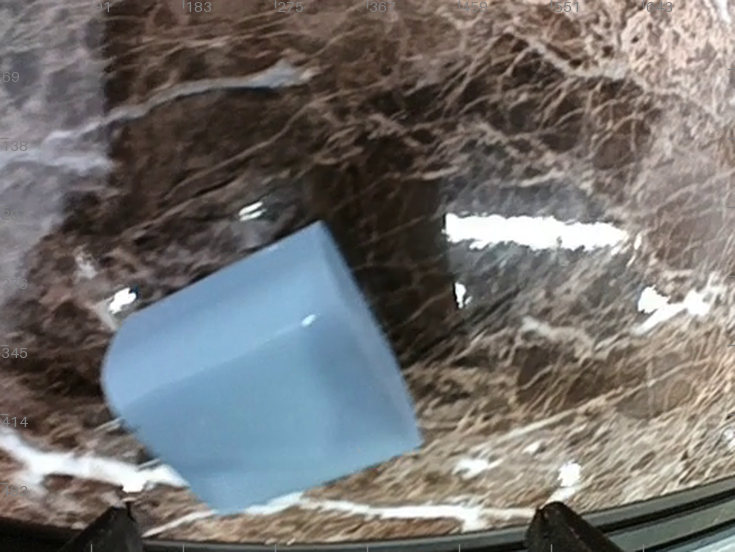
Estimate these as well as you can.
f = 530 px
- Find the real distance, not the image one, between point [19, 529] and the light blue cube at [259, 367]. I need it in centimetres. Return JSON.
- {"result_cm": 12.3}
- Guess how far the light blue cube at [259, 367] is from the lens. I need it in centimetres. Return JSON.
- {"result_cm": 7.8}
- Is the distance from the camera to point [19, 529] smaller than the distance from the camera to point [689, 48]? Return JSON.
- {"result": false}
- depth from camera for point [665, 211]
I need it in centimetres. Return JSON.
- {"result_cm": 10.7}
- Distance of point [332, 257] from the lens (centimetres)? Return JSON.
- {"result_cm": 8.8}
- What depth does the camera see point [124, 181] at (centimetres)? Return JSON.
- {"result_cm": 8.4}
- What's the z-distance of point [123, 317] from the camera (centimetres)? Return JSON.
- {"result_cm": 9.7}
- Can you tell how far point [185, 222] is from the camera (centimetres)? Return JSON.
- {"result_cm": 9.0}
